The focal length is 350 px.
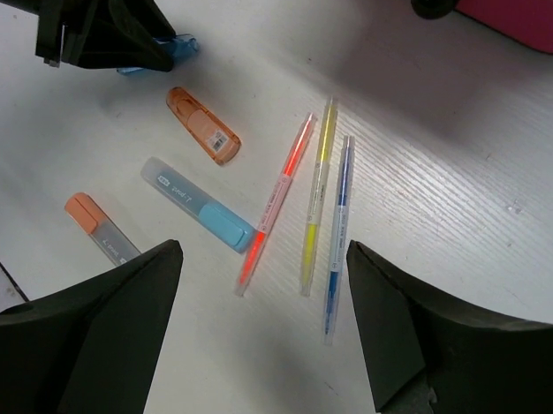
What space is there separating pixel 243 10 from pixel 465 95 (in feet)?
0.649

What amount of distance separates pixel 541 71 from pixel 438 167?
9.1 cm

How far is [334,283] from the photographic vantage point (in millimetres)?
252

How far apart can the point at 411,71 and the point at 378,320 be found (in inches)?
8.41

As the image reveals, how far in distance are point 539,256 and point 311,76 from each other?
0.674 feet

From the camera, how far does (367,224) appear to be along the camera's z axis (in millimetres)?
253

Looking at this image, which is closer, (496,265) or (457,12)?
(496,265)

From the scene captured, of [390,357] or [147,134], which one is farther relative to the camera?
[147,134]

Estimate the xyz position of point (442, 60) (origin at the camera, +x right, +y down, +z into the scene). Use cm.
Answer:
(12.0, -10.6, 24.9)

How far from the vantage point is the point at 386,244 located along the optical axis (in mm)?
247

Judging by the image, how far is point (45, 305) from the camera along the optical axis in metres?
0.078

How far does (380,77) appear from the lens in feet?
0.858

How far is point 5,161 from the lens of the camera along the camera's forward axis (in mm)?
373

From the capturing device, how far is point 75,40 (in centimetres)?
23.7

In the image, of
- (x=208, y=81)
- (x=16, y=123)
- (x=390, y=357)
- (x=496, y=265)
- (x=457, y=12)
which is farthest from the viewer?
(x=16, y=123)

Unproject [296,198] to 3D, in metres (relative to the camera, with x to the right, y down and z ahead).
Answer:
(0.016, -0.007, 0.271)

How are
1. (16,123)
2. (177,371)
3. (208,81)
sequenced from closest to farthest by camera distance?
(177,371)
(208,81)
(16,123)

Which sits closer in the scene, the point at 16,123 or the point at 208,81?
the point at 208,81

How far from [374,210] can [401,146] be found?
0.051m

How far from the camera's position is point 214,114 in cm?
30.0

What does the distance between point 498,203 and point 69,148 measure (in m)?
0.381

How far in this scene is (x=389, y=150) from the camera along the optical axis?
25.4 centimetres

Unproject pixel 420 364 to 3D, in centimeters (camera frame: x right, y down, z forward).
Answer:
(3.2, 3.5, 7.5)
